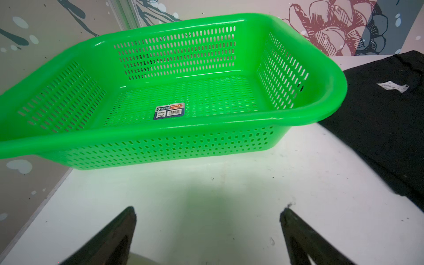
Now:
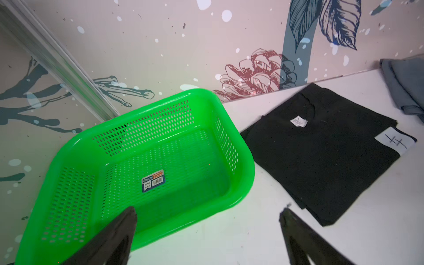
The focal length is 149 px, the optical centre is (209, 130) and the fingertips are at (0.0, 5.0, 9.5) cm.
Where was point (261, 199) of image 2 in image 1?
[321, 166]
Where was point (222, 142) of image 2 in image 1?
[272, 80]
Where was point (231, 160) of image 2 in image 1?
[283, 99]
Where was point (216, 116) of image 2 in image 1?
[272, 41]
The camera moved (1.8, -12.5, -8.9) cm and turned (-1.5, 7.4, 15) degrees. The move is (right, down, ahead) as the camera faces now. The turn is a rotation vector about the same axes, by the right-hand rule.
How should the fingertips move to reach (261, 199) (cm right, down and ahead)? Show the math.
In image 1: (321, 166)
Lens distortion: small
Without the rotation = (321, 166) rotated by (1.5, -7.4, -15) degrees = (298, 134)
Parallax in y = 134 - 199 = -65 px
Pixels from centre = 134 - 130 = 4 px
Depth = (focal length × move down - pixels from centre × move ahead) / parallax = (149 × (-12.5) - 4 × (-8.9)) / (-65) = (-1862.5 - (-35.6)) / (-65) = -1826.9 / (-65) = 28.1 cm
Right of the camera ≈ 9.7 cm
Down from the camera ≈ 12.2 cm
Offset = (right, down, depth) - fingertips = (9.7, 12.2, 28.1) - (0.0, 5.0, 9.5) = (9.7, 7.2, 18.6) cm
Between the fingers? no
